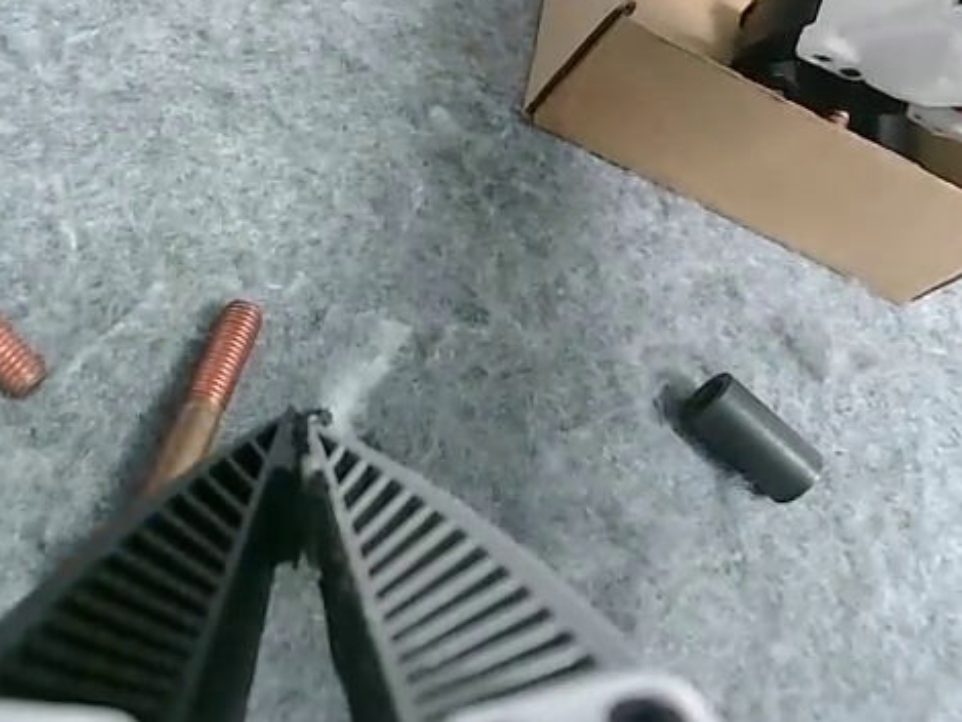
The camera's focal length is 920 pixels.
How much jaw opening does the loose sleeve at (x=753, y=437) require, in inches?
0.7 in

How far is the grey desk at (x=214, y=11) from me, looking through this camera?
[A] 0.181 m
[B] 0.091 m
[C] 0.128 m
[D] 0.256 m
[D]

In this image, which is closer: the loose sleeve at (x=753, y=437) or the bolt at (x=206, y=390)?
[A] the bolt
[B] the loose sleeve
[A]

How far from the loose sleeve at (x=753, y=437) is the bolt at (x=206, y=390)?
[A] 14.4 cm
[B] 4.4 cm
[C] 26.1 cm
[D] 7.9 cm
[A]

